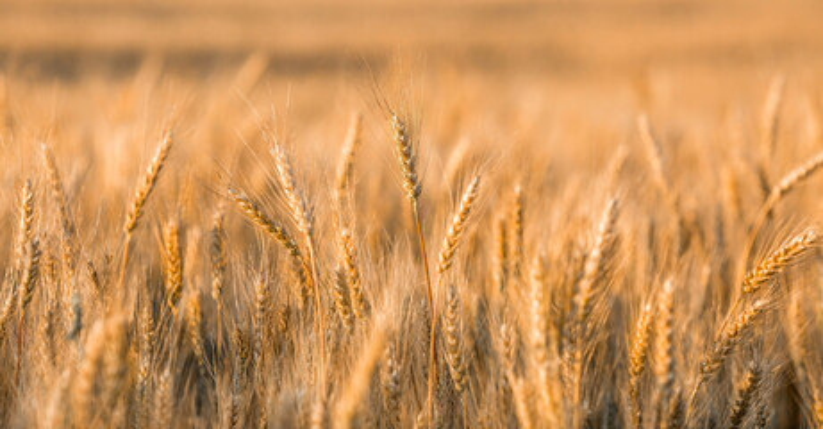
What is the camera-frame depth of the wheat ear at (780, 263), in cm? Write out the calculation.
Edge pixels: (741, 287), (818, 230)
True size parallel to the image plane ≈ 8.2 cm
Apparent size = √((818 − 741)² + (287 − 230)²) = 96 px
Focal length ≈ 2870 px
Depth = focal length × true size ÷ apparent size = 2870 × 8.2 ÷ 96 = 245.1 cm
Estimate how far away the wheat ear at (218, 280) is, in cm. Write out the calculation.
Edge pixels: (216, 211), (221, 346)
True size parallel to the image plane ≈ 12.0 cm
Apparent size = √((221 − 216)² + (346 − 211)²) = 135 px
Depth = focal length × true size ÷ apparent size = 2870 × 12.0 ÷ 135 = 255.1 cm
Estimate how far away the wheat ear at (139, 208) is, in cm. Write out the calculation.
Edge pixels: (171, 133), (118, 286)
True size parallel to the image plane ≈ 14.1 cm
Apparent size = √((171 − 118)² + (286 − 133)²) = 162 px
Depth = focal length × true size ÷ apparent size = 2870 × 14.1 ÷ 162 = 249.8 cm
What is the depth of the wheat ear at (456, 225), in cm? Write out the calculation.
Edge pixels: (476, 175), (439, 273)
True size parallel to the image plane ≈ 8.9 cm
Apparent size = √((476 − 439)² + (273 − 175)²) = 105 px
Depth = focal length × true size ÷ apparent size = 2870 × 8.9 ÷ 105 = 243.3 cm
